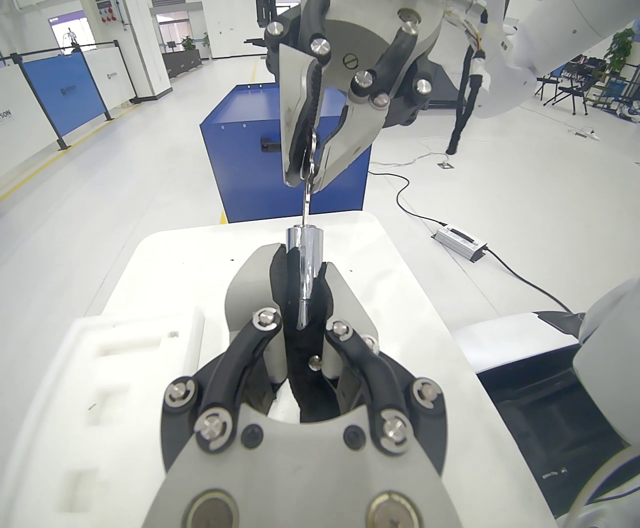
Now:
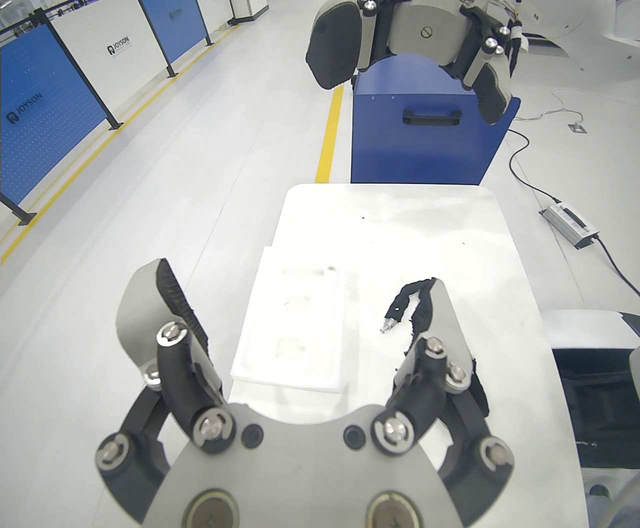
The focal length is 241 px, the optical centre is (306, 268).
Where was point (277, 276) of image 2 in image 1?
[87, 361]
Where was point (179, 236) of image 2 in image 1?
[44, 322]
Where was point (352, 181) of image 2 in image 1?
[228, 223]
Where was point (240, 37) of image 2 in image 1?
[142, 114]
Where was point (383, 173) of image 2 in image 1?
[259, 210]
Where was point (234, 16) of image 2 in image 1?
[136, 95]
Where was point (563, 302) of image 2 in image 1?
[477, 315]
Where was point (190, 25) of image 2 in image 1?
[86, 101]
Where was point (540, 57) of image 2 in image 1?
hidden
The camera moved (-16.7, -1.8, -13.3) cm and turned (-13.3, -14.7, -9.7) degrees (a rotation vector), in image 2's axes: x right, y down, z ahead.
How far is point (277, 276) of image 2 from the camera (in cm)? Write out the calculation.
Same point in image 1: (87, 361)
Lens distortion: too large to triangulate
Depth ≈ 54.8 cm
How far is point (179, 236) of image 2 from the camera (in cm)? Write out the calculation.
Same point in image 1: (44, 322)
Lens distortion: too large to triangulate
Depth ≈ 156.9 cm
